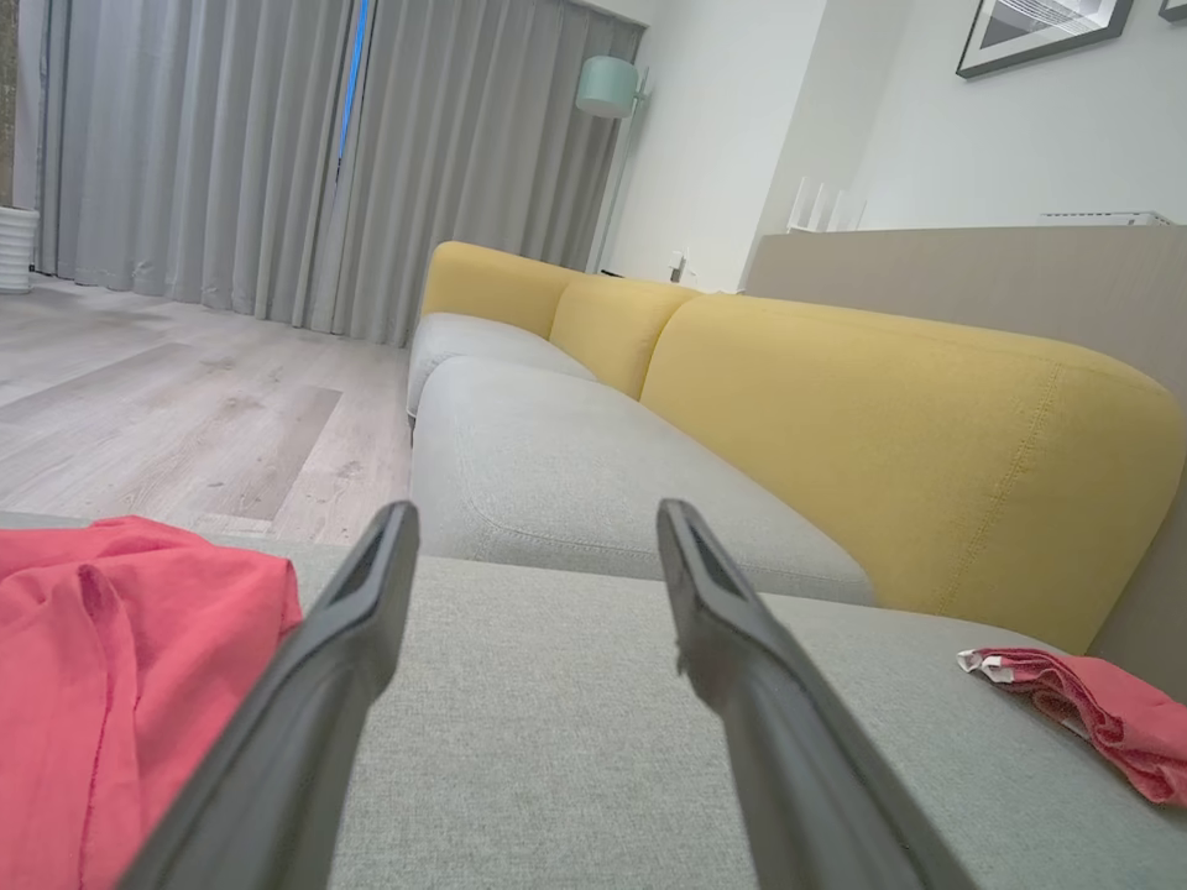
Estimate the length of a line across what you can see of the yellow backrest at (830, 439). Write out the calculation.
True size ≈ 108.4 cm
Edge pixels: (642, 394), (1161, 520)
Size in pixels = √((1161 − 642)² + (520 − 394)²) = 534 px
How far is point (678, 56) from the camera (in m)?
2.718
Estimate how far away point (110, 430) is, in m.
1.441
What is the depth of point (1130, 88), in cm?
112.0
